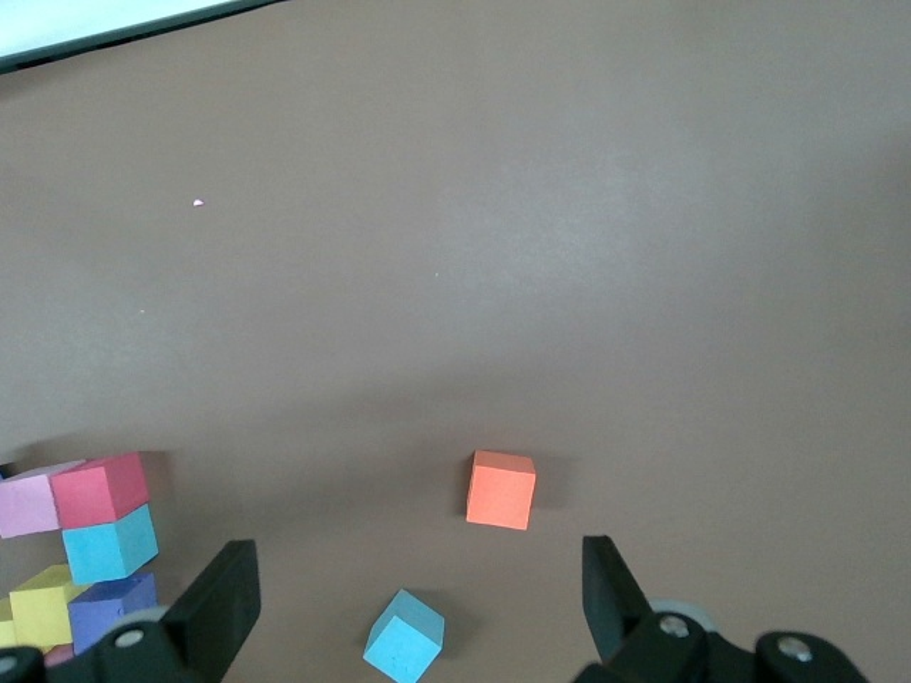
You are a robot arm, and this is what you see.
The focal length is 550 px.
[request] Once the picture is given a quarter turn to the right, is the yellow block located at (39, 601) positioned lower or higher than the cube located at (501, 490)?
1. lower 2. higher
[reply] 2.
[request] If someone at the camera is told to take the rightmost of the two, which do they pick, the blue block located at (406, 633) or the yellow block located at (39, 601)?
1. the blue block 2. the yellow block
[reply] 1.
